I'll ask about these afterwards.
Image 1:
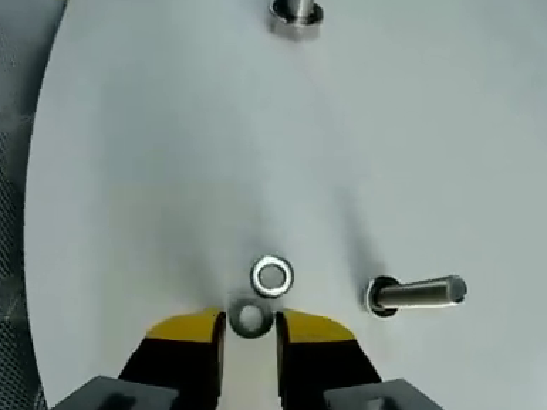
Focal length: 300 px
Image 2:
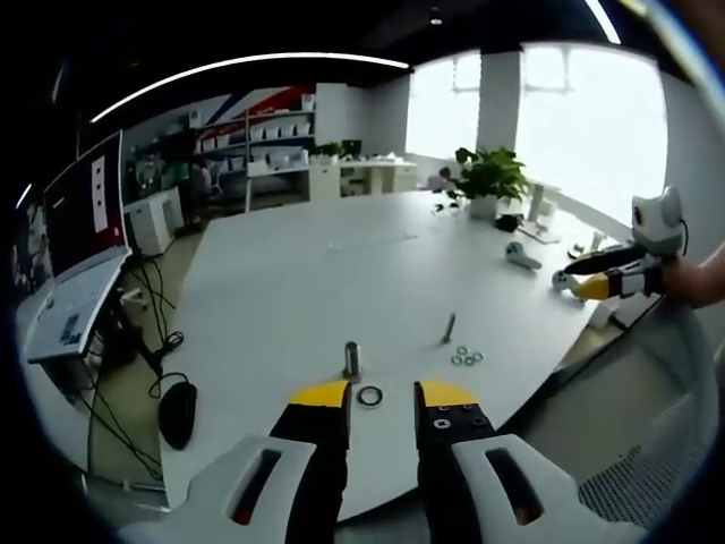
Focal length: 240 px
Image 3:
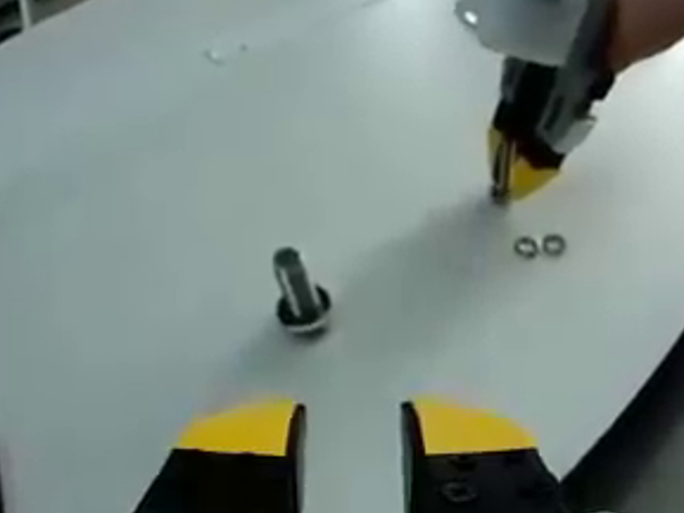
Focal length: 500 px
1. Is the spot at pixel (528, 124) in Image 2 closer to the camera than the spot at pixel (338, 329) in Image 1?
no
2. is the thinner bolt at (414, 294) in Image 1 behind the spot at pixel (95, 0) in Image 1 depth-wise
no
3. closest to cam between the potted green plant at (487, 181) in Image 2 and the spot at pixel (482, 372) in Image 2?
the spot at pixel (482, 372) in Image 2
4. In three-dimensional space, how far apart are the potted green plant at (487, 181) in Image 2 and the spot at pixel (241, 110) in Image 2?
565.4 cm
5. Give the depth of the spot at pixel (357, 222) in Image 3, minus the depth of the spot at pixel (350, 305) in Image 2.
-7.9 cm
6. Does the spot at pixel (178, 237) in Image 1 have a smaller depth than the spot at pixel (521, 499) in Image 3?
no
